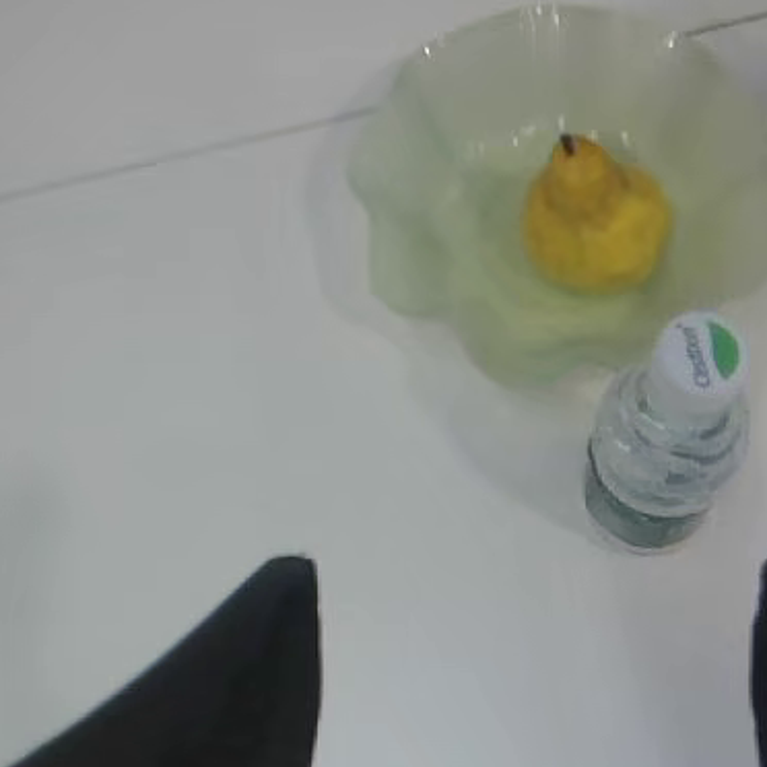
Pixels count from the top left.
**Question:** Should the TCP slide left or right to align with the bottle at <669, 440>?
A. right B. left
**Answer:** A

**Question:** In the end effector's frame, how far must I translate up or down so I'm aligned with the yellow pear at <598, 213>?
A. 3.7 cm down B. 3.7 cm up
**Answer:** A

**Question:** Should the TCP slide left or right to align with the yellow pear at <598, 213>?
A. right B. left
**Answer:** A

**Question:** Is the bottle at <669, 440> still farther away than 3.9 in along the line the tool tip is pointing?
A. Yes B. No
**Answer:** A

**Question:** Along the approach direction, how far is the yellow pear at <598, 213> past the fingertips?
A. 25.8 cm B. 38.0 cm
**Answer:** B

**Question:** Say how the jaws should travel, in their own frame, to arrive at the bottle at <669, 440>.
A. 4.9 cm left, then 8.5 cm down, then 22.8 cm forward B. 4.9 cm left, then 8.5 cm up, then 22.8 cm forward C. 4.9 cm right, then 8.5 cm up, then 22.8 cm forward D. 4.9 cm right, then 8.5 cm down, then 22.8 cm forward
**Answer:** D

